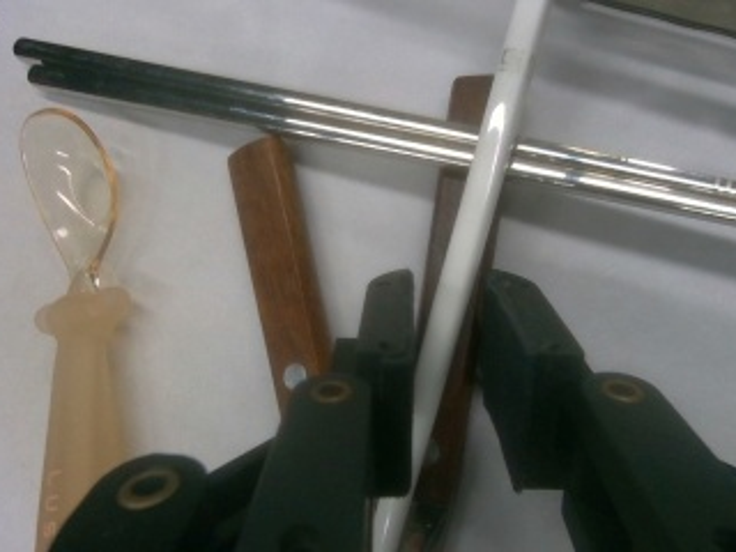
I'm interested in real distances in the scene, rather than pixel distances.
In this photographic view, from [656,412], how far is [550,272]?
56 millimetres

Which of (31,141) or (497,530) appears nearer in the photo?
(497,530)

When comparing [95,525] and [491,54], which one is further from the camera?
[491,54]

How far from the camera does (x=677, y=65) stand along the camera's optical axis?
0.115 metres

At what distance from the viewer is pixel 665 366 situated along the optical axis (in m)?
0.103

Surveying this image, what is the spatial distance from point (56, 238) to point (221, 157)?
52 millimetres

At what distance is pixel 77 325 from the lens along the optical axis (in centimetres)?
13.1

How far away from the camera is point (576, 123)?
0.391ft

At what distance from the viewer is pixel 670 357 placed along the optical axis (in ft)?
0.338

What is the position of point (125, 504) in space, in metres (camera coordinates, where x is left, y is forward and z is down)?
(0.026, 0.055, 0.025)

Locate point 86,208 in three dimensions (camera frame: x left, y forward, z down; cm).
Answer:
(8.0, 14.7, -1.9)

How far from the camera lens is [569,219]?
0.376 ft

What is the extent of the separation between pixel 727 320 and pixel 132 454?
0.145 metres

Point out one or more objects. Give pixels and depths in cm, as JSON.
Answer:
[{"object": "amber plastic spoon", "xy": [70, 231], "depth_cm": 14.5}, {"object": "white chopstick", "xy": [491, 148], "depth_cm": 9.1}]

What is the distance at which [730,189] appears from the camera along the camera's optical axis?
0.106 metres

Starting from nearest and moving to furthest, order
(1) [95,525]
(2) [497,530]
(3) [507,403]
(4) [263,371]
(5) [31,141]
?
(1) [95,525], (3) [507,403], (2) [497,530], (4) [263,371], (5) [31,141]

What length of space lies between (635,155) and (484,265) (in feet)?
0.148

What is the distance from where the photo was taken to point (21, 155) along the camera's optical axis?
0.527 feet
